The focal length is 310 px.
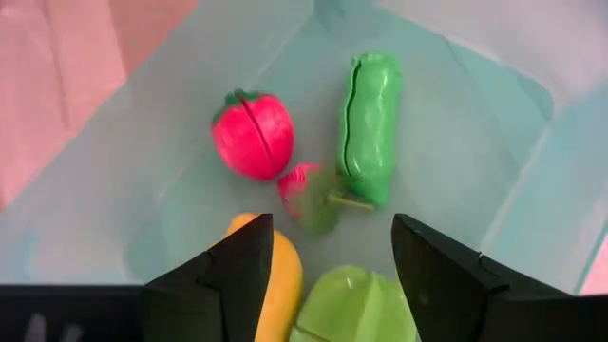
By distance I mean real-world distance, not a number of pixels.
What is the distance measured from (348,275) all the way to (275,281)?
0.102 ft

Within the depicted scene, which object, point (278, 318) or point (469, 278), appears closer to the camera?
point (469, 278)

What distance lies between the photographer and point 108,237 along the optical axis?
179 millimetres

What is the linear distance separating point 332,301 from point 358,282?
0.043ft

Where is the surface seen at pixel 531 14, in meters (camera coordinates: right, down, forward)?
(0.147, -0.104, 0.199)

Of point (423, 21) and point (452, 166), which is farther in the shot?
point (423, 21)

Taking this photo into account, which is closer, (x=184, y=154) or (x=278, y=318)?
(x=278, y=318)

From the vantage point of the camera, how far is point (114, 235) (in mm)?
179

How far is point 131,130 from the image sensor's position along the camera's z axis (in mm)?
196

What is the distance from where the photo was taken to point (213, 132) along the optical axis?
0.16m

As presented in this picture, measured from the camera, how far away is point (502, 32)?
0.20 m

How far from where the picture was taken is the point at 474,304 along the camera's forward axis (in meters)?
0.06

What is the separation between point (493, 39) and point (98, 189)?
0.27 metres

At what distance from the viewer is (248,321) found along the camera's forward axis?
0.244 ft

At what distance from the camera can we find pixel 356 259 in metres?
0.17

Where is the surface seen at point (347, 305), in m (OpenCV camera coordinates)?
(0.016, 0.052, 0.122)

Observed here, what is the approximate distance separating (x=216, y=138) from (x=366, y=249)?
9.8 centimetres

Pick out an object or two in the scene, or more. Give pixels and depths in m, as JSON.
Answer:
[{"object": "green pod", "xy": [370, 124], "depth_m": 0.158}, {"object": "red fruit", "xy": [254, 135], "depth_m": 0.146}]
